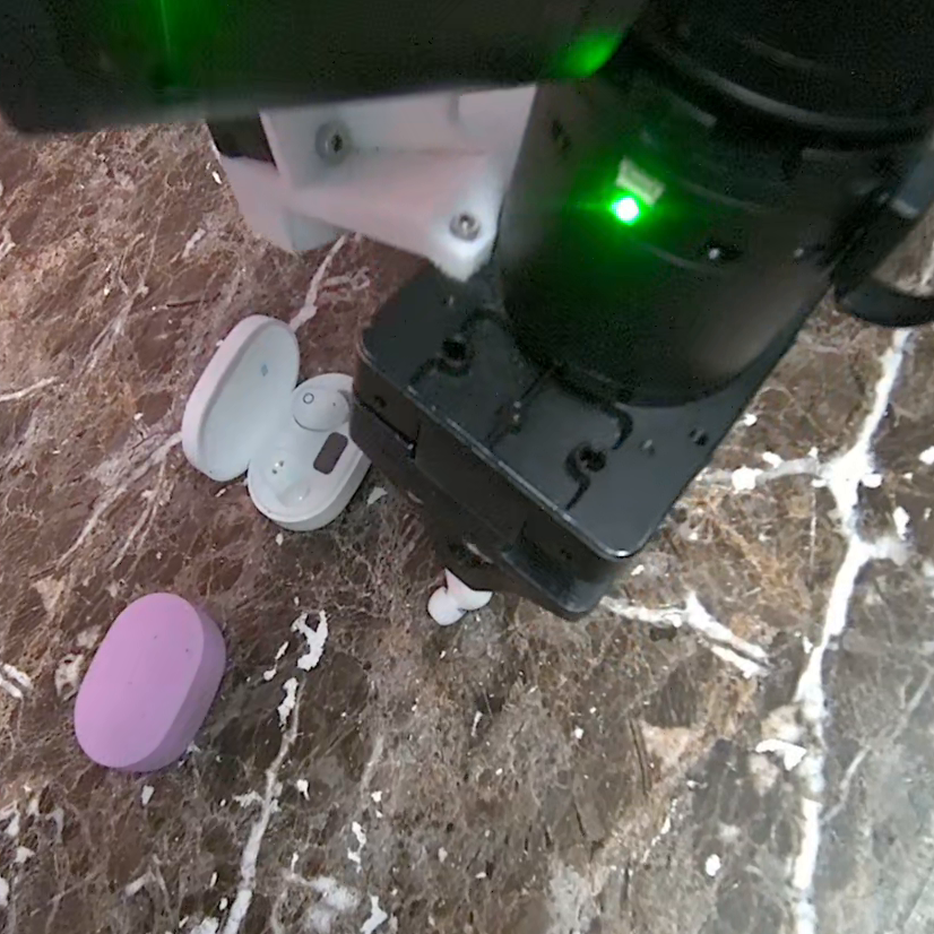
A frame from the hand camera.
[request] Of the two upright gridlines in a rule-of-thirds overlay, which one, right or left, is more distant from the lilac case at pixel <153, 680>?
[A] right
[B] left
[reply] [A]
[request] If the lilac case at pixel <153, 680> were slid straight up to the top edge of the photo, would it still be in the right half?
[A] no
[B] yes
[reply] [A]
